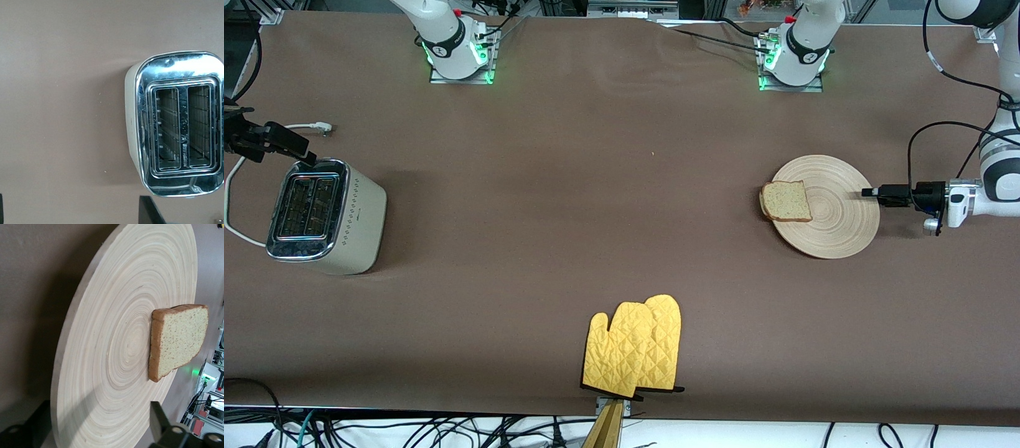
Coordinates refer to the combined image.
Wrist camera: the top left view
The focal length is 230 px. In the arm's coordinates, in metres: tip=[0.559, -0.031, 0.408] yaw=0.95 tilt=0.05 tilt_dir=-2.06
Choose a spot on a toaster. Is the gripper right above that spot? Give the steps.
Toaster: at (182, 130)
Spot straight below the gripper: (91, 119)
Offset right in the picture ≈ 0.160 m
Offset up in the picture ≈ 0.005 m, ignoring height (the point only appears below the landing spot because of the viewpoint)
Picture right, in the arm's axes = (cos(yaw), sin(yaw)) = (cos(0.95), sin(0.95)) = (0.582, 0.813)
Picture up, in the arm's axes = (-sin(yaw), cos(yaw)) = (-0.813, 0.582)
Move = offset right × picture right + offset up × picture up = 0.160 × (0.582, 0.813) + 0.005 × (-0.813, 0.582) = (0.089, 0.133) m
Target = tip + move = (0.559, -0.031) + (0.089, 0.133) = (0.648, 0.102) m
Length of the move = √(0.089² + 0.133²) = 0.160 m
Lined up (within 0.02 m)? 0.160 ≥ 0.02, so no
